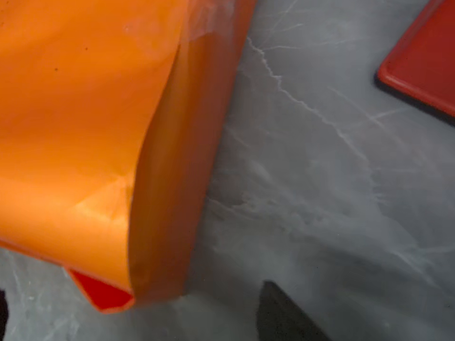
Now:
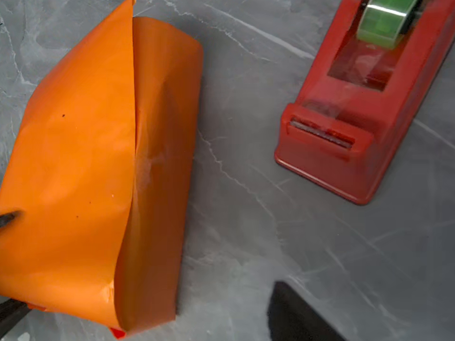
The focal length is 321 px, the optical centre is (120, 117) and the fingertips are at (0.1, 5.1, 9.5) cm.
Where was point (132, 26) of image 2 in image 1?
out of view
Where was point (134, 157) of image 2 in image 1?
out of view
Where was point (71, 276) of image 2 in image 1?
[31, 160]
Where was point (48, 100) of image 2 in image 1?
out of view
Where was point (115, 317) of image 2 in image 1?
[124, 253]
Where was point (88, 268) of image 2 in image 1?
[72, 148]
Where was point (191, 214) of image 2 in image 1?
[225, 142]
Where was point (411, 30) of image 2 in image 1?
out of view
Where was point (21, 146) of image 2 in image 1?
out of view
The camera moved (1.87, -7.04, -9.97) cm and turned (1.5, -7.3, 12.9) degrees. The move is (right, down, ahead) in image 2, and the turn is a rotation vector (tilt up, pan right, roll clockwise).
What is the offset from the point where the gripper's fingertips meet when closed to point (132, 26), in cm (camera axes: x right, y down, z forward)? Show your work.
Same point in image 1: out of view, so can't triangulate
Depth by eye ~ 24.4 cm
Right of the camera ~ 0.9 cm
Down from the camera ~ -6.5 cm
From the fingertips = (right, down, depth) - fingertips = (0.9, -6.5, 24.4) - (0.1, 5.1, 9.5) = (0.8, -11.6, 14.9) cm
Would the fingertips close on that exact spot? no
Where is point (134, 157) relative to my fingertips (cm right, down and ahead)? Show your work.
Same point in image 1: out of view, so can't triangulate
Depth by eye ~ 20.6 cm
Right of the camera ~ 0.9 cm
Down from the camera ~ 2.4 cm
From the fingertips = (right, down, depth) - fingertips = (0.9, 2.4, 20.6) - (0.1, 5.1, 9.5) = (0.8, -2.7, 11.1) cm
Would the fingertips close on that exact spot? no
